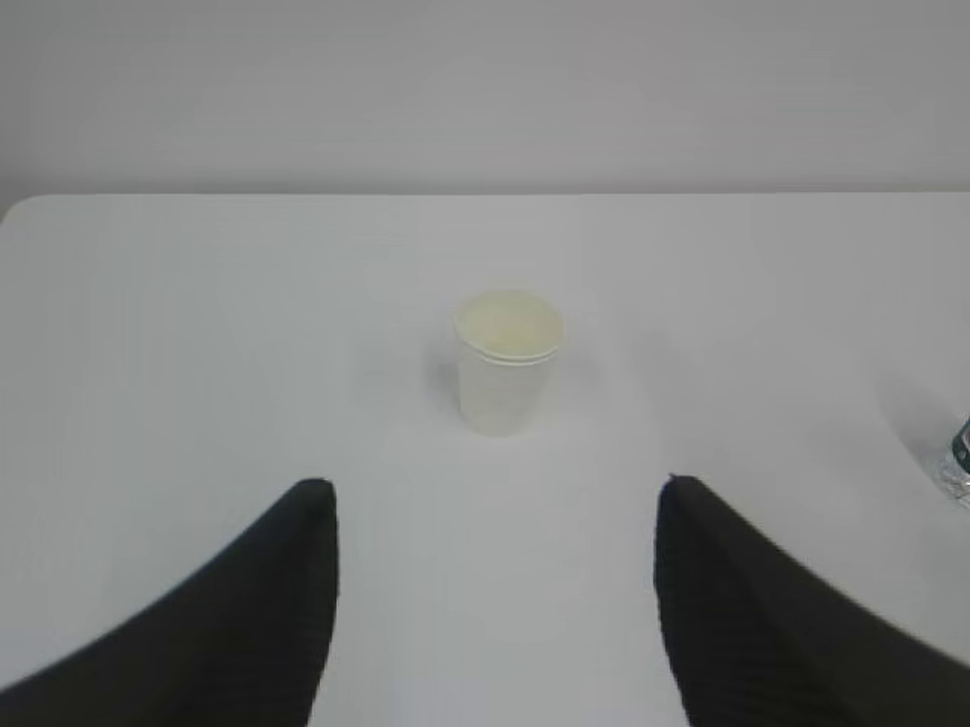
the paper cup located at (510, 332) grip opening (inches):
2.4
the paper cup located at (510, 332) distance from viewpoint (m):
0.514
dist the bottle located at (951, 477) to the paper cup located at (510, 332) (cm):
33.1
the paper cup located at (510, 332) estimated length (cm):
9.9
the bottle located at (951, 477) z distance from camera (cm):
53.5
